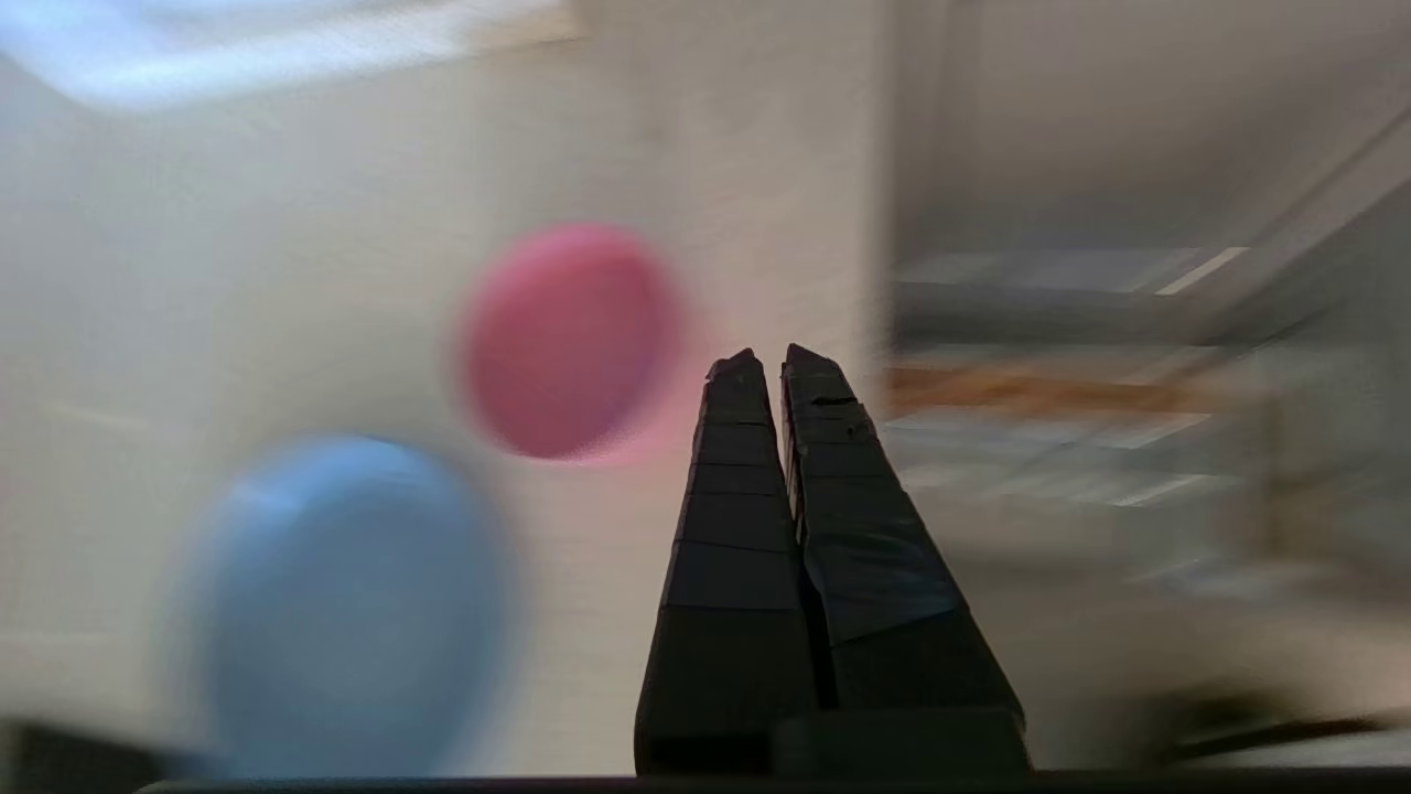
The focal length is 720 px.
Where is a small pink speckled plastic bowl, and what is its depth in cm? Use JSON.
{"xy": [570, 332], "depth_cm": 38.5}
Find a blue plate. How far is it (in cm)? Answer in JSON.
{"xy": [349, 652], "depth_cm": 39.5}
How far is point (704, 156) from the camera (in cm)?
39.1
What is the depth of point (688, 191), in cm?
38.9
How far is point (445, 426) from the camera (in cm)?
40.7
